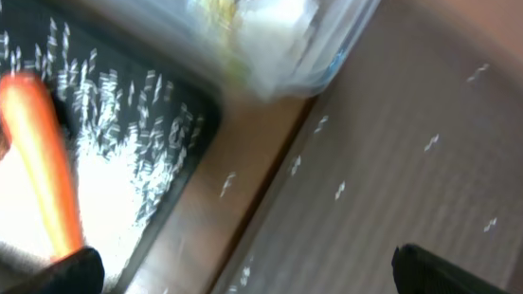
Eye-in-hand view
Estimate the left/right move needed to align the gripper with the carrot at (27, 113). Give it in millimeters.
I'd say 149 mm to the left.

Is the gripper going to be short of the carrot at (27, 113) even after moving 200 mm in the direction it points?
no

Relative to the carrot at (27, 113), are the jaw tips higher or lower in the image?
In the image, the jaw tips appear lower than the carrot at (27, 113).

